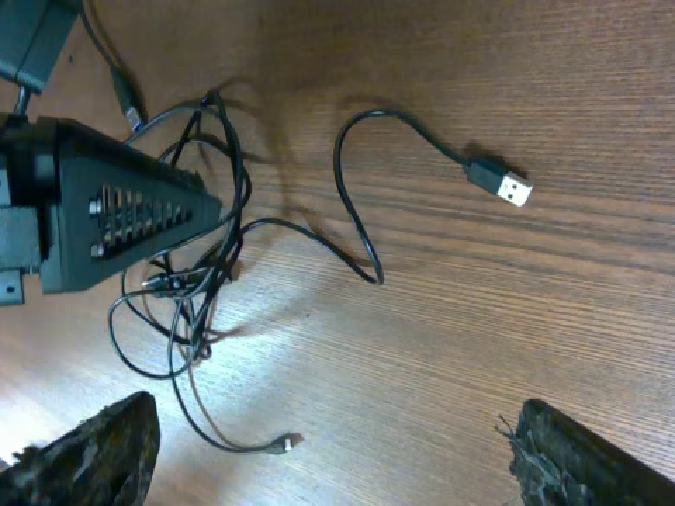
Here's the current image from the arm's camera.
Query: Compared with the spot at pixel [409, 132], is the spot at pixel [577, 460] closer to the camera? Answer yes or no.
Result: yes
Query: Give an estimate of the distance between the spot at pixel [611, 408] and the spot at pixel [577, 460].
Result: 16.6 cm
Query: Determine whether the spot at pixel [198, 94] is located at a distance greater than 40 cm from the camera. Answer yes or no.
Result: no
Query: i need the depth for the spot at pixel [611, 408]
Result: 20.7 cm
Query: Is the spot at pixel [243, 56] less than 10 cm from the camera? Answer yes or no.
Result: no
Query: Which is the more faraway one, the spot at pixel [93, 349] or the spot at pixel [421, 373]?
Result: the spot at pixel [93, 349]
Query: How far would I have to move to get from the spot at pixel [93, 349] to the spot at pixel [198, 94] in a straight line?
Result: 28.9 cm
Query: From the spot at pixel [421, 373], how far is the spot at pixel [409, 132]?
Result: 13.3 cm
